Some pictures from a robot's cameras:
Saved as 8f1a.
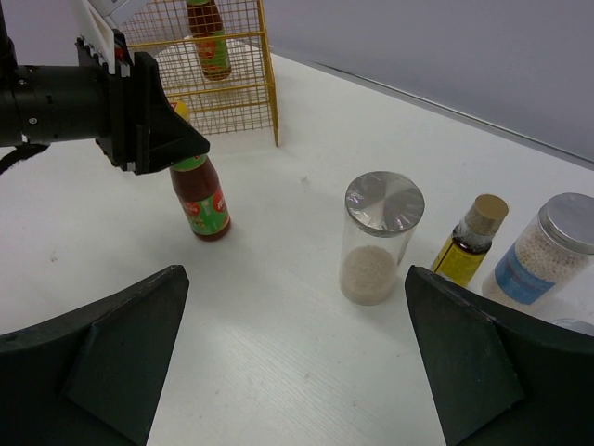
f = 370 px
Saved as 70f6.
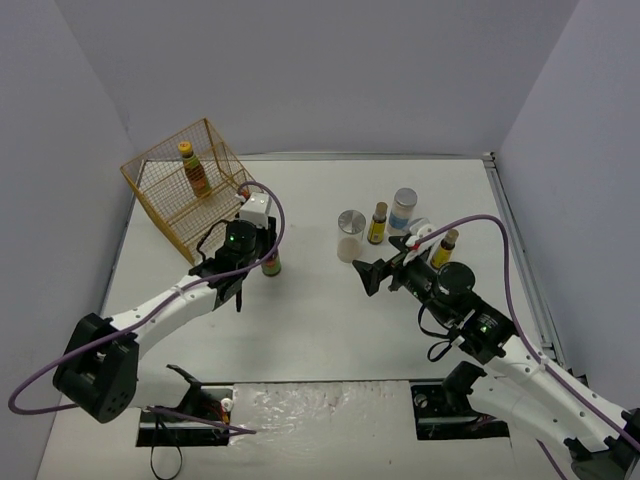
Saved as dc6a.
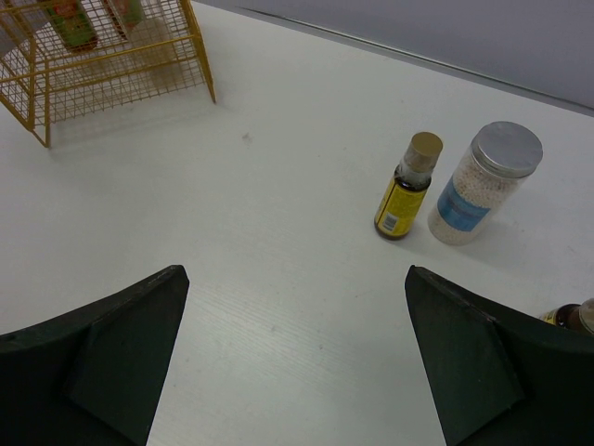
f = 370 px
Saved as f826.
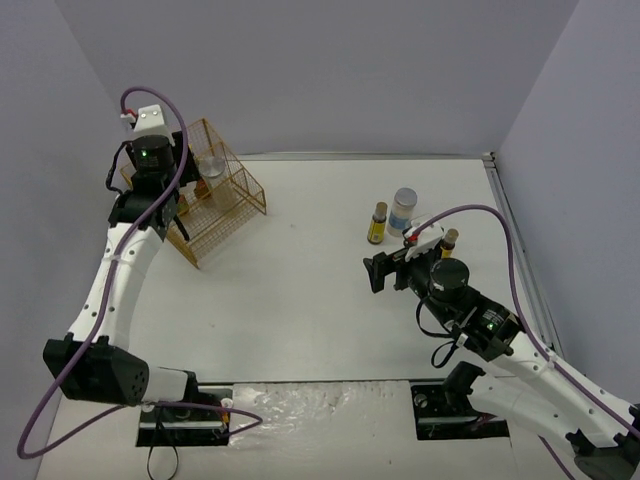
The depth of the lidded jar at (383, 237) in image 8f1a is 30.7cm.
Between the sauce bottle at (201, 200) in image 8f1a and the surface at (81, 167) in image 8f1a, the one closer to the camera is the sauce bottle at (201, 200) in image 8f1a.
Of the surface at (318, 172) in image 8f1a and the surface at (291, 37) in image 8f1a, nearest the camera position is the surface at (318, 172) in image 8f1a.
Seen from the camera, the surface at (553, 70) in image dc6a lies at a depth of 54.7cm.
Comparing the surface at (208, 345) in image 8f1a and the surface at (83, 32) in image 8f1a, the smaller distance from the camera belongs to the surface at (83, 32) in image 8f1a.
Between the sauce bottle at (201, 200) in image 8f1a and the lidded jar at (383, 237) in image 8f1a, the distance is 21.3cm.
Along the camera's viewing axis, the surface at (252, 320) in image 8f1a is 41.4cm out.
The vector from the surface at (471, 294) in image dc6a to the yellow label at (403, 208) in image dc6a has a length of 28.0cm.
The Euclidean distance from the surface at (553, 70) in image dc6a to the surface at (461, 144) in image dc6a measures 20.4cm.
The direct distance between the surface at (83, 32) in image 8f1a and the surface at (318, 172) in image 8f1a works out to 34.8cm.
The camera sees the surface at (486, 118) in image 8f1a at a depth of 63.0cm.
